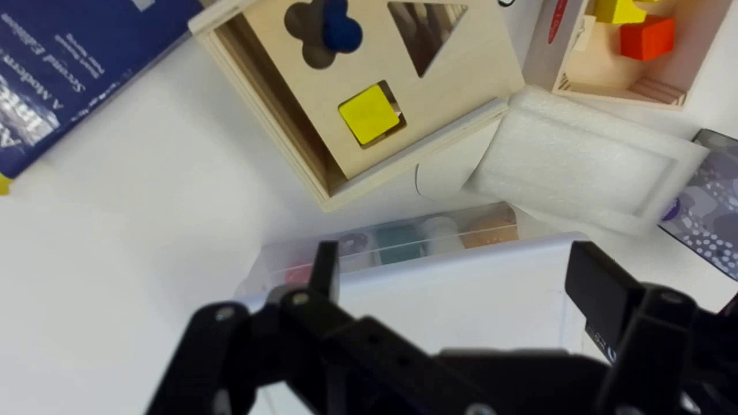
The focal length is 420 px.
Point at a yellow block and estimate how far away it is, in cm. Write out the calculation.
Position in the image: (369, 114)
Edges: (348, 128), (389, 101)
Size in pixels = sqrt((389 - 348)^2 + (128 - 101)^2) = 49 px
Physical size ≈ 3.1 cm
Depth = focal length * physical size / size in pixels = 420 * 3.1 / 49 = 26.6 cm
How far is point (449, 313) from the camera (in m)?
0.39
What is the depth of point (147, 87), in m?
0.37
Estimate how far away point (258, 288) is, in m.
0.41
